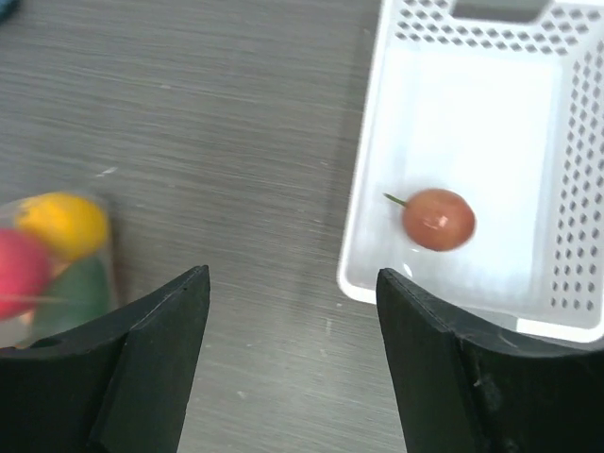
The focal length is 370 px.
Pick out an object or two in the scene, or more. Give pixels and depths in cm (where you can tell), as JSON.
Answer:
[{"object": "white basket", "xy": [363, 189]}, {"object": "small brown fruit", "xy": [438, 219], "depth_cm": 32.9}]

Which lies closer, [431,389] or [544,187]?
[431,389]

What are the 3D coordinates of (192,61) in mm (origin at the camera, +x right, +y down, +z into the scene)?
(-125, -203, 443)

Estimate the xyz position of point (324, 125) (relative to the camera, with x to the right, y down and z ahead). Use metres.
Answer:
(0.030, -0.117, 0.413)

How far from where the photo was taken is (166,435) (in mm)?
104

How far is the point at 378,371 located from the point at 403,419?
10.74 inches

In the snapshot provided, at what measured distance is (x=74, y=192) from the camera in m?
0.435

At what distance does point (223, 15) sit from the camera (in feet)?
1.470

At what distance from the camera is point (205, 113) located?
0.431 meters

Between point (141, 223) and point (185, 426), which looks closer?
point (185, 426)

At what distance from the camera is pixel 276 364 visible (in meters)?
0.382

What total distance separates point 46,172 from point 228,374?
32.4 centimetres

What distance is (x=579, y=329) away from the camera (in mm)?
281

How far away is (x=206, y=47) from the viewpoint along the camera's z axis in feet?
1.456

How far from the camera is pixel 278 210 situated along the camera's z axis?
0.405 m

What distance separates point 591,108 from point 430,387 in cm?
37.2

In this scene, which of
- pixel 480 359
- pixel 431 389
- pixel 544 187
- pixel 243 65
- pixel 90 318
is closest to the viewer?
pixel 480 359

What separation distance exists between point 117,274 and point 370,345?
287 millimetres
